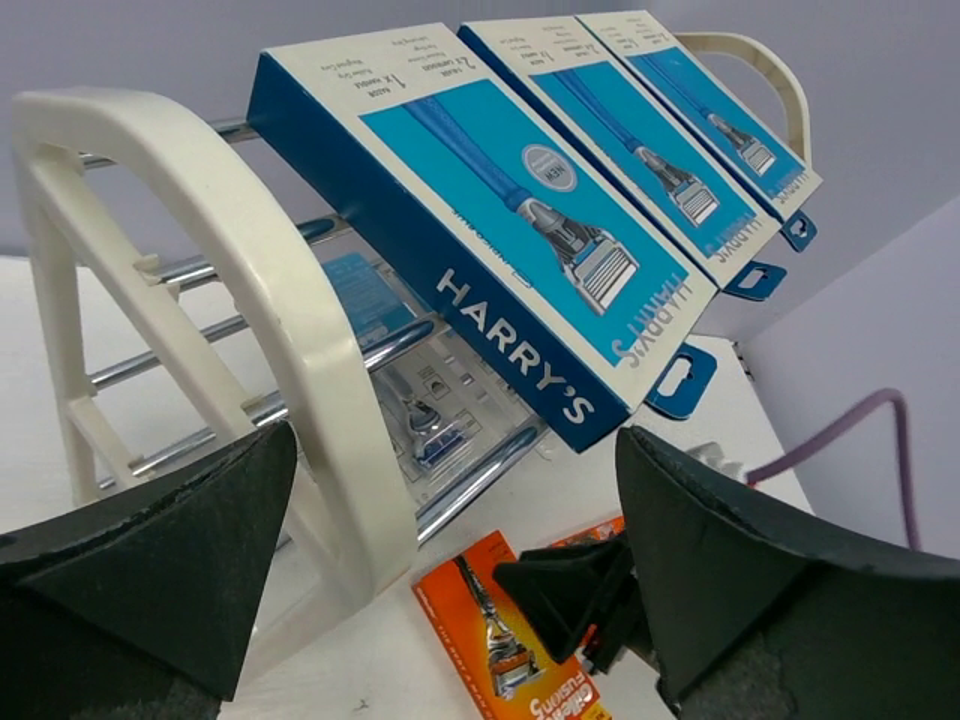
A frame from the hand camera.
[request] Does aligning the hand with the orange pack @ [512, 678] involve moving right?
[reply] Yes.
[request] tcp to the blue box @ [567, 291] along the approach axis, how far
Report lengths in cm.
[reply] ~8.1 cm.
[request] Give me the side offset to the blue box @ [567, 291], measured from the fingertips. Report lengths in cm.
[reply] 3.8 cm right.
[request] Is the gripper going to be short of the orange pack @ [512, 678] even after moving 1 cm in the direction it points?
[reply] Yes.
